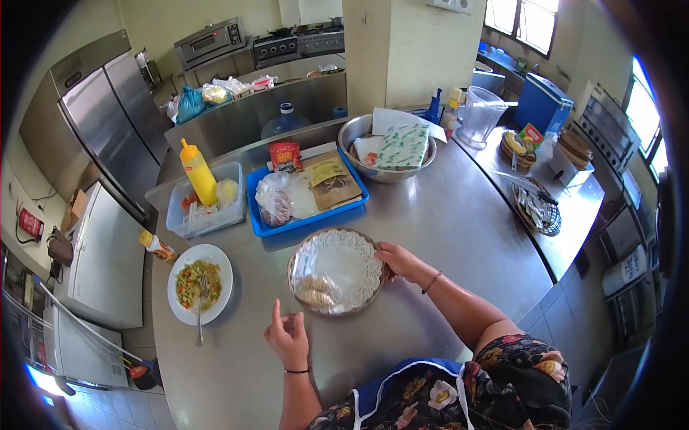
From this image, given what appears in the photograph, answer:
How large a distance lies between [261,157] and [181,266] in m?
0.460

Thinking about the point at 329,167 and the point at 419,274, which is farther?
the point at 329,167

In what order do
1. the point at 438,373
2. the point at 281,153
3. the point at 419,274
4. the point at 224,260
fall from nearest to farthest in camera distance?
1. the point at 438,373
2. the point at 419,274
3. the point at 224,260
4. the point at 281,153

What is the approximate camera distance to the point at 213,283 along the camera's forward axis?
50.5 cm

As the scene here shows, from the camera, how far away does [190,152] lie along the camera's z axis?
1.672 feet

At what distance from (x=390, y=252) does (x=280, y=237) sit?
0.979 feet

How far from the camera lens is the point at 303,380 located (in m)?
0.351

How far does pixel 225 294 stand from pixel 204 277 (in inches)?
3.82

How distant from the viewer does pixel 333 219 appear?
60.2cm

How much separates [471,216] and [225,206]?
0.745 m

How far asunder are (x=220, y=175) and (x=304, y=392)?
2.141 feet

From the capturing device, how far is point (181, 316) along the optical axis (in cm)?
42.6

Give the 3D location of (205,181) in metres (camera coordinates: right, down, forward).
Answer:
(-0.398, -0.124, 0.578)

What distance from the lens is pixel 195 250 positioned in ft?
1.783

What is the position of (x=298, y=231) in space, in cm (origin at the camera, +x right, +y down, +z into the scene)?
(-10.2, 2.4, 59.1)

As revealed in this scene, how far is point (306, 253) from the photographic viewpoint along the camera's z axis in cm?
51.8

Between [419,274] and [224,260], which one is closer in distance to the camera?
[419,274]

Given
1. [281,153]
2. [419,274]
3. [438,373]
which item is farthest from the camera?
[281,153]

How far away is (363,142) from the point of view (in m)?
0.685

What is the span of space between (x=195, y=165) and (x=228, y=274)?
0.326 metres

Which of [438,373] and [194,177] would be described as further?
[194,177]

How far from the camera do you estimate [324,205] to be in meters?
0.598

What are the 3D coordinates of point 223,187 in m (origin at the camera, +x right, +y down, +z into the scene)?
(-0.344, -0.106, 0.605)
